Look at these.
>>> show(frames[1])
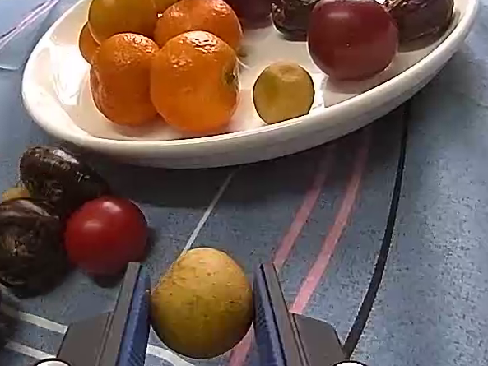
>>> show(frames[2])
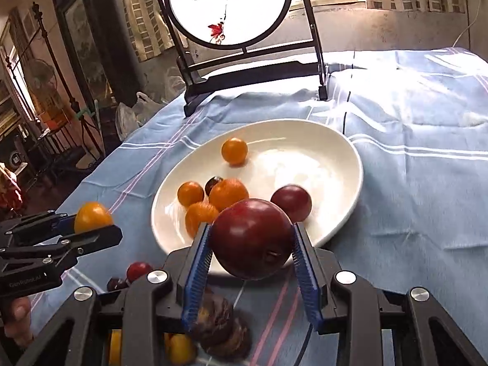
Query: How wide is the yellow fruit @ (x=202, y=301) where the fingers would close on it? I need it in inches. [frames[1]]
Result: about 1.0 inches
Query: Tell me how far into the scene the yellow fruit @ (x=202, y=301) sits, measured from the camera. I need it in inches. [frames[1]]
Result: about 4.5 inches
